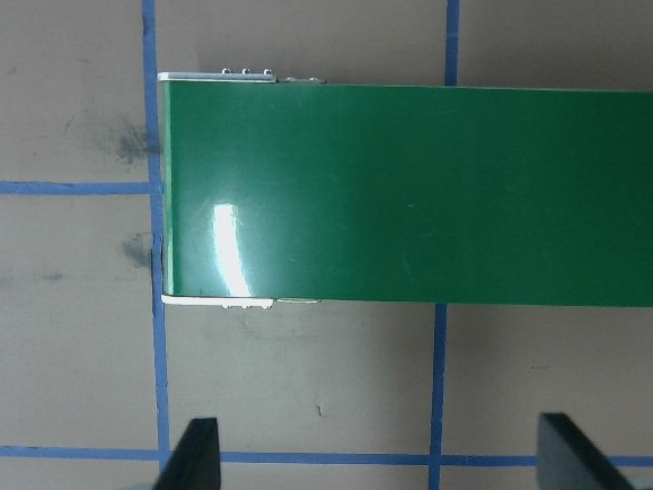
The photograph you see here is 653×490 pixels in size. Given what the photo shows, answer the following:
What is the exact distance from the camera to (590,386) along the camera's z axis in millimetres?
451

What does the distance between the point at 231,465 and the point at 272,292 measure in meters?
0.19

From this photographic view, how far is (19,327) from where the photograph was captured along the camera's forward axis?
460 mm

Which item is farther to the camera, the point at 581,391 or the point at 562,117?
the point at 581,391

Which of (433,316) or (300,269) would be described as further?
(433,316)

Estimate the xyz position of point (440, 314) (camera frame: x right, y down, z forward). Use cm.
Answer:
(9.7, 5.9, 44.6)

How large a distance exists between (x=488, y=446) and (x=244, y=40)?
0.41 metres

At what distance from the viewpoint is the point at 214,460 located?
0.14 metres

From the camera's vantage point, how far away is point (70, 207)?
44.3 cm

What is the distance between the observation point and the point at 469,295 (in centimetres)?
37.4

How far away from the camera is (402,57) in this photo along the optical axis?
0.42 m

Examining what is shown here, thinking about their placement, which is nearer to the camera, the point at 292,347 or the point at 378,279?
the point at 378,279

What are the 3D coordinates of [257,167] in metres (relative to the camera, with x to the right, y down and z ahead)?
(-0.048, -0.054, 0.366)

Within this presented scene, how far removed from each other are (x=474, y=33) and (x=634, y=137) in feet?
0.48

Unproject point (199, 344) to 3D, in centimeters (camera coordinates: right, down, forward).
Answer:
(-11.1, 8.7, 45.7)

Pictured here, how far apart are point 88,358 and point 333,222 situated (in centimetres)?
25.9

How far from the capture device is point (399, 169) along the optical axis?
364mm

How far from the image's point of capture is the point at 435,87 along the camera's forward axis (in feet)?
1.16

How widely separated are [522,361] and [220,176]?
0.30 m

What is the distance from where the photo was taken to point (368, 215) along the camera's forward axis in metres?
0.37

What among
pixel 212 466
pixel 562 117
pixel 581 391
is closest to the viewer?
pixel 212 466

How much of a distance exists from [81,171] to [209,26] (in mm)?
159

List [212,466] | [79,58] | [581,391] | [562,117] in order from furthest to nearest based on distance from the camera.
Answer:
[581,391] → [79,58] → [562,117] → [212,466]
